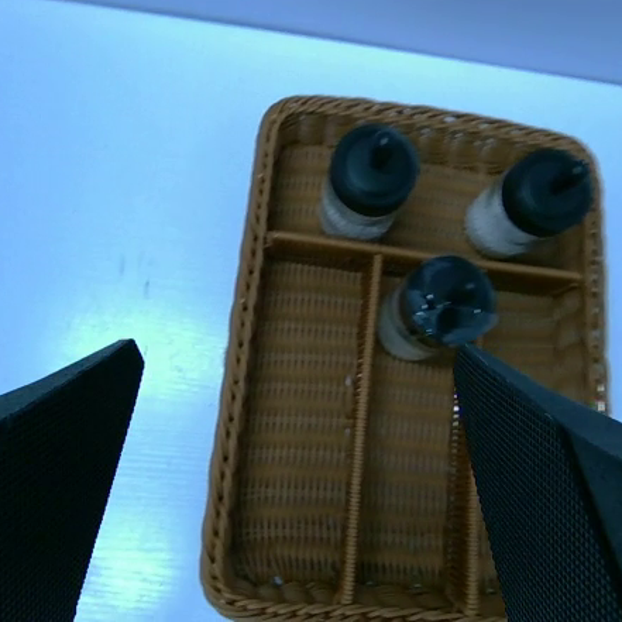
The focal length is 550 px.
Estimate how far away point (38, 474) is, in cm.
9.7
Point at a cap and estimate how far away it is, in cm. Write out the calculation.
Pixel: (373, 160)
Edges: (374, 124), (374, 215)
Span in pixels = 215 - 124 = 91 px
Actual span ~ 6.3 cm
Distance from the camera = focal length * actual span / span in pixels = 550 * 6.3 / 91 = 38.1 cm
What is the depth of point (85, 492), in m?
0.116
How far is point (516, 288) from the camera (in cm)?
47.5
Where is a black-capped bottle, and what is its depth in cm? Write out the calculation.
Pixel: (542, 198)
Edges: (510, 168), (546, 237)
Span in pixels = sqrt((546 - 510)**2 + (237 - 168)**2) = 78 px
Actual span ~ 5.6 cm
Distance from the camera = focal length * actual span / span in pixels = 550 * 5.6 / 78 = 39.5 cm
